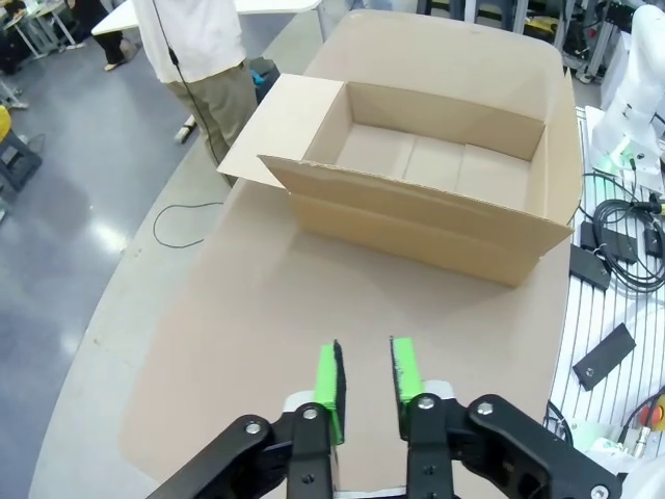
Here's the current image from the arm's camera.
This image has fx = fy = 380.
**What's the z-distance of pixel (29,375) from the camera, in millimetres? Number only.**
1523

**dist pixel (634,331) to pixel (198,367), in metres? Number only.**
0.818

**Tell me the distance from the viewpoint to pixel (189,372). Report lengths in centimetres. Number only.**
52.9

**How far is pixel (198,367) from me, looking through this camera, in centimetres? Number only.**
53.1

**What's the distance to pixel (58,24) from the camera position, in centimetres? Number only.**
299.9

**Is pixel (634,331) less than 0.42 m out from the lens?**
No

